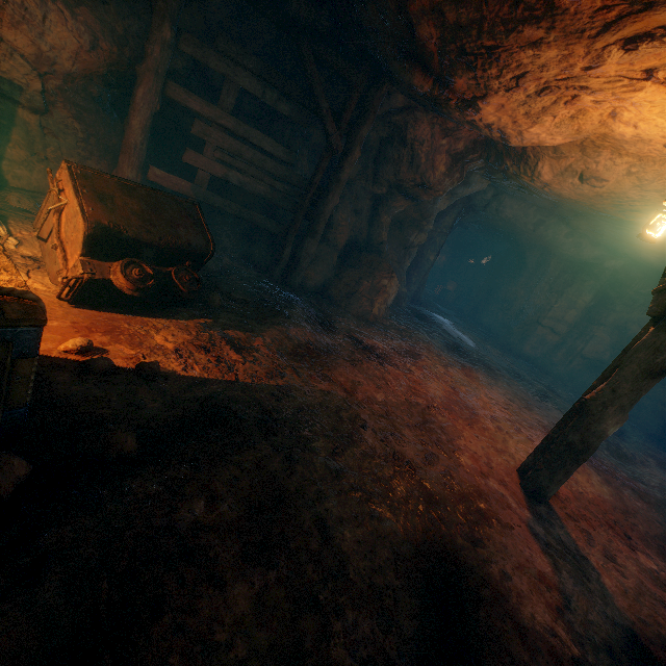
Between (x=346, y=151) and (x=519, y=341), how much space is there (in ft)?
38.7

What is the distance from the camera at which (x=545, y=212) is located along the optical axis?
40.2 ft

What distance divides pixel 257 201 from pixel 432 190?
14.2 feet

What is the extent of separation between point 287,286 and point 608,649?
6.81 meters

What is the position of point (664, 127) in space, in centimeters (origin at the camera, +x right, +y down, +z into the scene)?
(461, -286, 463)

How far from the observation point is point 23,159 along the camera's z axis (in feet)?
16.9

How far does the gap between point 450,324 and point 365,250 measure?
5438mm

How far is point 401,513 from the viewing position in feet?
9.60

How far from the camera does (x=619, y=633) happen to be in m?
2.89

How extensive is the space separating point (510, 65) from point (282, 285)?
5187 mm

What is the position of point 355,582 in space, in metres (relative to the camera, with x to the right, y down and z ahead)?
(0.15, 1.62, 2.16)

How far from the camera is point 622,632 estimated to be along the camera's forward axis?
9.60 feet

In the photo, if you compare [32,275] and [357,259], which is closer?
[32,275]

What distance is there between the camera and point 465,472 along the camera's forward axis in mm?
4070

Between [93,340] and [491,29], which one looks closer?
[93,340]

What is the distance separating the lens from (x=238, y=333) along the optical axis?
174 inches

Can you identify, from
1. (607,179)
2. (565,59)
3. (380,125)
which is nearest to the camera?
(565,59)

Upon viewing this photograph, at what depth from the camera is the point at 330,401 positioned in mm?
4004

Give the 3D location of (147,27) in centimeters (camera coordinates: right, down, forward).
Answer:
(-300, -493, 537)

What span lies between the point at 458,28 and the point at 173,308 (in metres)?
4.70

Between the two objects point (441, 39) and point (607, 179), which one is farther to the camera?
point (607, 179)

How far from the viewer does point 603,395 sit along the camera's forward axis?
3883 mm

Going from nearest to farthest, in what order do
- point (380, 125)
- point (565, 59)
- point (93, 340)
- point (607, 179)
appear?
point (93, 340) → point (565, 59) → point (607, 179) → point (380, 125)
